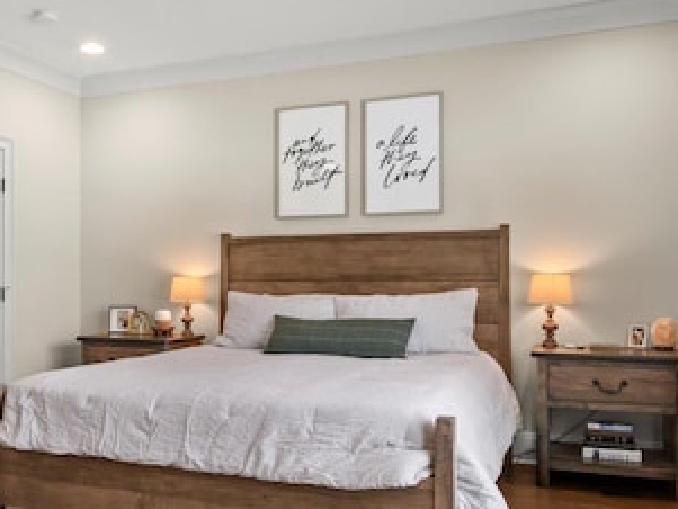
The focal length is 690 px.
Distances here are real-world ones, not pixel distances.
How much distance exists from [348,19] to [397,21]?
30cm

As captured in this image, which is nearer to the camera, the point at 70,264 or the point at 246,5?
the point at 246,5

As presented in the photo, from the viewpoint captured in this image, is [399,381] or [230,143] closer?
[399,381]

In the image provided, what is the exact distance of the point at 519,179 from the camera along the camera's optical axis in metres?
4.24

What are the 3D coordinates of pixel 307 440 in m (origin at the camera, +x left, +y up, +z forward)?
(0.11, -0.62, 2.27)

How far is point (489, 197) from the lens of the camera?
169 inches

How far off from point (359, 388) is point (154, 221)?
2922 millimetres

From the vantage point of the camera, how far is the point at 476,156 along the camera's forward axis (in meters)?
4.32

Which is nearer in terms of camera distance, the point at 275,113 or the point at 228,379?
the point at 228,379

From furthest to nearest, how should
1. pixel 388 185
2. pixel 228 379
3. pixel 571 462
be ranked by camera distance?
pixel 388 185 > pixel 571 462 > pixel 228 379

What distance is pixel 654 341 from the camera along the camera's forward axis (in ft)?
12.6

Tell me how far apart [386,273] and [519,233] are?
0.83 meters

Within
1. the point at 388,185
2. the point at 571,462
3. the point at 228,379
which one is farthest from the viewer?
the point at 388,185

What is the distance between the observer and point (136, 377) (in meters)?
2.74

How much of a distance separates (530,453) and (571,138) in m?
1.86

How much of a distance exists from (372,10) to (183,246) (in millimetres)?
2108

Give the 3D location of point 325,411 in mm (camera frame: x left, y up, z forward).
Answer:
(51, -525, 2286)

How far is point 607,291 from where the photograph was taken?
4.07 meters

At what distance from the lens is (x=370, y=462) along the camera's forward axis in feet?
7.16

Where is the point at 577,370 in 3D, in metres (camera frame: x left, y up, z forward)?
(-1.23, -0.61, 3.67)

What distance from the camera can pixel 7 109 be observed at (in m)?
4.55

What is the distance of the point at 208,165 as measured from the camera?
4893 mm

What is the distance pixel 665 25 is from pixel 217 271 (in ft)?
10.3
